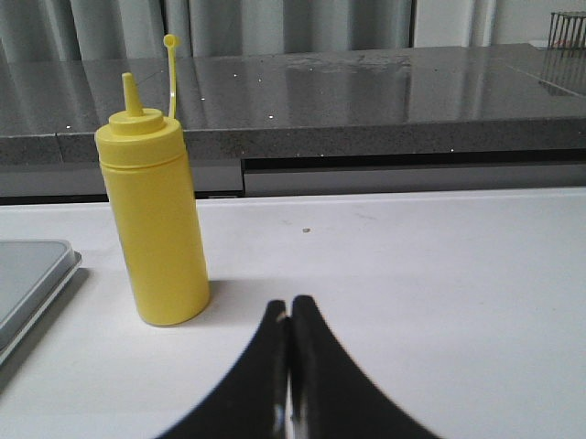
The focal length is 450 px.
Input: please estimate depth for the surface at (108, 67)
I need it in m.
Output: 0.965 m
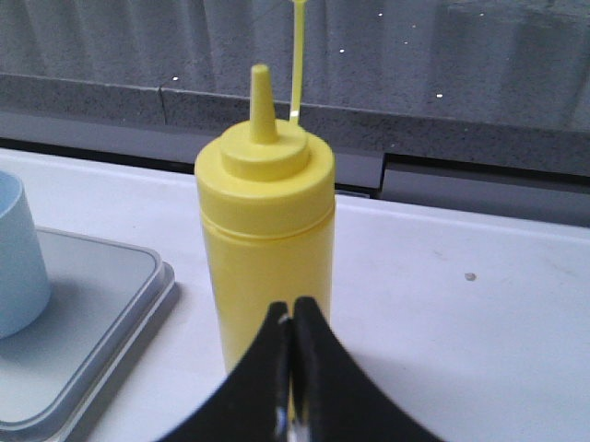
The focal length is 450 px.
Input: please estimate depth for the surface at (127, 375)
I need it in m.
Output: 0.290 m
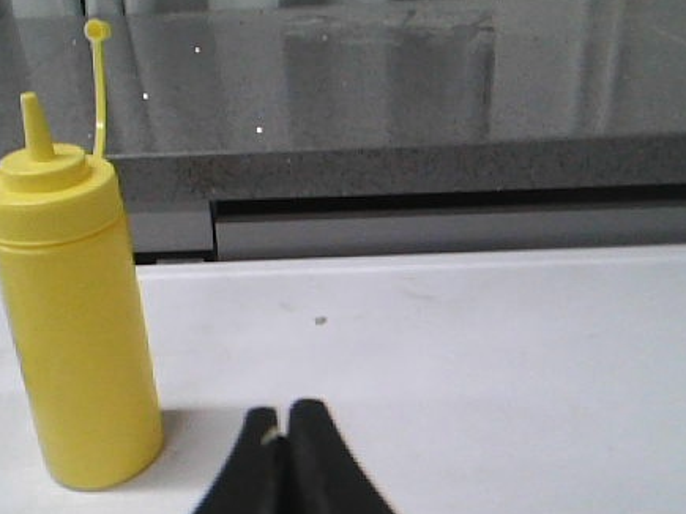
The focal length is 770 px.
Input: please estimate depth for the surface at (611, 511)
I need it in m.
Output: 0.366 m
